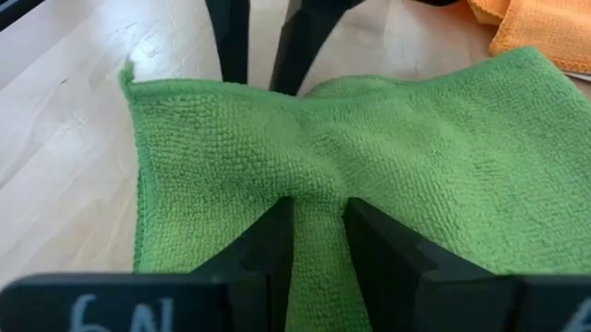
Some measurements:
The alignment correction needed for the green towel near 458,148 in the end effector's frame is two inches to the right and one inch up.
